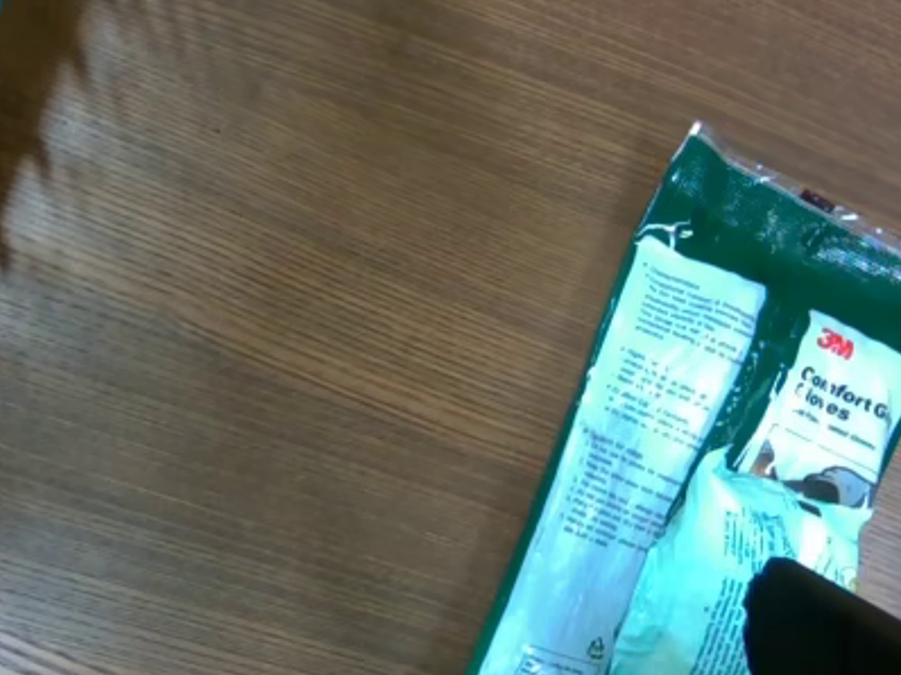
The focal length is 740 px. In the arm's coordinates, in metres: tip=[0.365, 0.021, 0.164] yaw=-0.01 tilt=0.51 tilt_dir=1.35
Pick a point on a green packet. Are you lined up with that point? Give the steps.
Green packet: at (768, 336)
Where the gripper would land: (308, 456)
Error right in the picture: about 0.174 m
Error up in the picture: about 0.045 m
Picture right, in the arm's axes = (cos(yaw), sin(yaw)) = (cos(-0.01), sin(-0.01)) = (1.000, -0.010)
Picture up, in the arm's axes = (-sin(yaw), cos(yaw)) = (0.010, 1.000)
Move = error right * picture right + error up * picture up = 0.174 * (1.000, -0.010) + 0.045 * (0.010, 1.000) = (0.174, 0.043) m
Goal = tip + move = (0.365, 0.021) + (0.174, 0.043) = (0.539, 0.064) m
Distance to move = sqrt(0.174^2 + 0.043^2) = 0.179 m
Lined up (within 0.02 m)? 0.179 >= 0.02, so no
